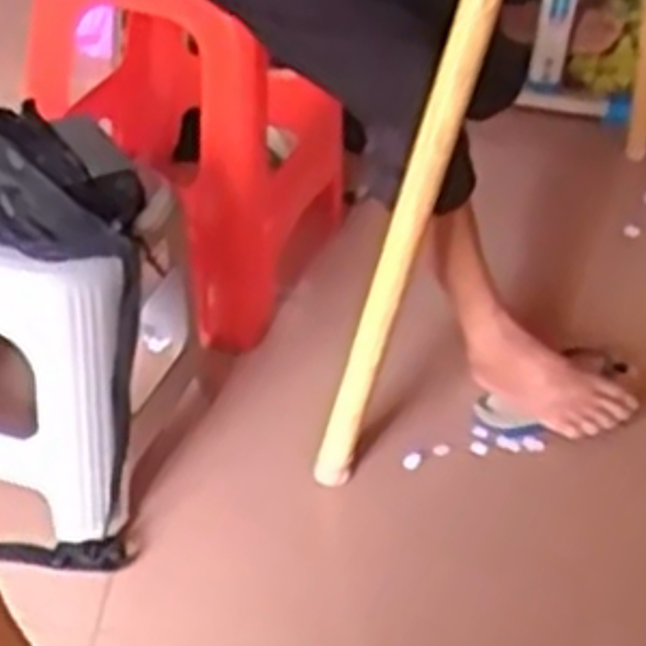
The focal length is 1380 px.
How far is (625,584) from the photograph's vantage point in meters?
1.671

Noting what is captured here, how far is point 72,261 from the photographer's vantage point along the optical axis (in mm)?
1333

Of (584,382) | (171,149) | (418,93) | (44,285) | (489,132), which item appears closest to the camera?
(44,285)

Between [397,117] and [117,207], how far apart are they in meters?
0.355

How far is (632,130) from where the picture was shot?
2596 millimetres

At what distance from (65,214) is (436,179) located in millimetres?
403

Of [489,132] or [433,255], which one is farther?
[489,132]

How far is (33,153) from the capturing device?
137.1cm

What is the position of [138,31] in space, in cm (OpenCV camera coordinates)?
(-25.9, -41.0, 192.6)

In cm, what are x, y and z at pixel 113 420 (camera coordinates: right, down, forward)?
(-21.1, 9.8, 140.0)

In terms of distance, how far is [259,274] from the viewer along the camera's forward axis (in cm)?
175.1

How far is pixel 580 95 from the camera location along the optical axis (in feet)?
8.147

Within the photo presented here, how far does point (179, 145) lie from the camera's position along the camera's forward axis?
2038mm

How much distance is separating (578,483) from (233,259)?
0.509 meters

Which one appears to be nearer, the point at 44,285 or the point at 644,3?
the point at 44,285

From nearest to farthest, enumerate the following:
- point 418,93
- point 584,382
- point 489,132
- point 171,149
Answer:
point 418,93, point 584,382, point 171,149, point 489,132

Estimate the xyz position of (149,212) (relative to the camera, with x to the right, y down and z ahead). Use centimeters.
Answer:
(-18.0, -11.6, 143.5)

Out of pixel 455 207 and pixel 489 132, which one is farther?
pixel 489 132

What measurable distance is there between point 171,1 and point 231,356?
46.8cm

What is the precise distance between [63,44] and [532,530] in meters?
0.832

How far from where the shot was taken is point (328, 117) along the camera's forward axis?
1.937 meters

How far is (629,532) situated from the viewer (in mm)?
1659

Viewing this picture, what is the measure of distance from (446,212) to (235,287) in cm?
34.0
